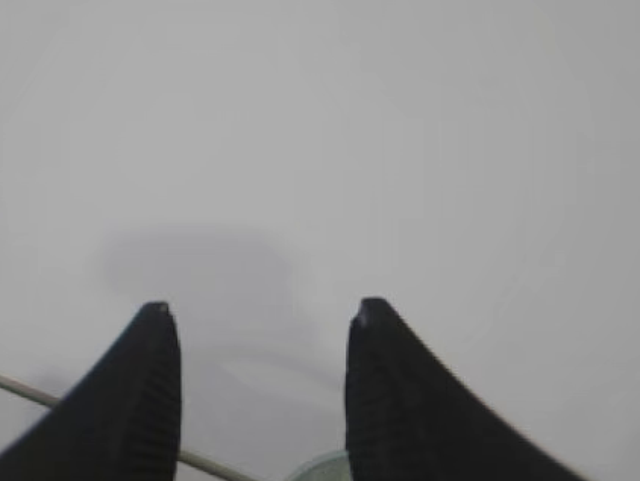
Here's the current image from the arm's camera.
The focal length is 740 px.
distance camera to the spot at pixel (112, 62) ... 19 in
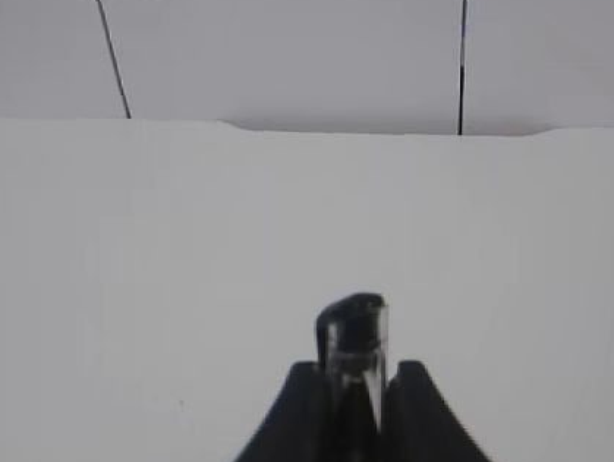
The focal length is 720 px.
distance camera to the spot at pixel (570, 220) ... 25 in
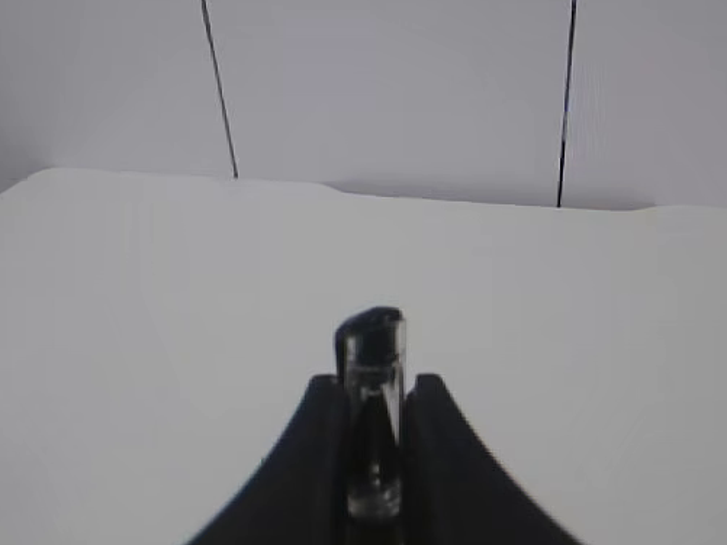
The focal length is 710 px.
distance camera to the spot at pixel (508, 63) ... 28 in
